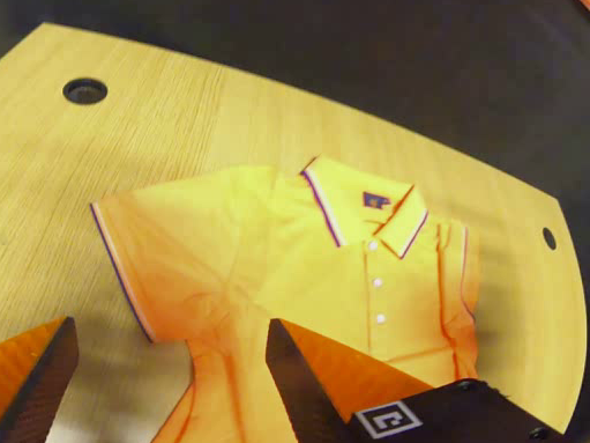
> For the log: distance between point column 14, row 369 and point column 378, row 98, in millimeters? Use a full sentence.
In the real scene, point column 14, row 369 and point column 378, row 98 are separated by 569 mm, point to point.
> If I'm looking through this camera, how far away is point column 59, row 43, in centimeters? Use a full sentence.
Point column 59, row 43 is at a depth of 37 cm.
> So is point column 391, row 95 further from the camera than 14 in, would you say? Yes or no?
Yes
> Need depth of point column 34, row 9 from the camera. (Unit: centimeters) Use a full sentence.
Measured from the camera, point column 34, row 9 is 35 cm away.
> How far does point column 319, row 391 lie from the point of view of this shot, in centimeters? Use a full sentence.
Point column 319, row 391 has a depth from the camera of 11 cm.
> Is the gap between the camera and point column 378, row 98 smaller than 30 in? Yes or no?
Yes
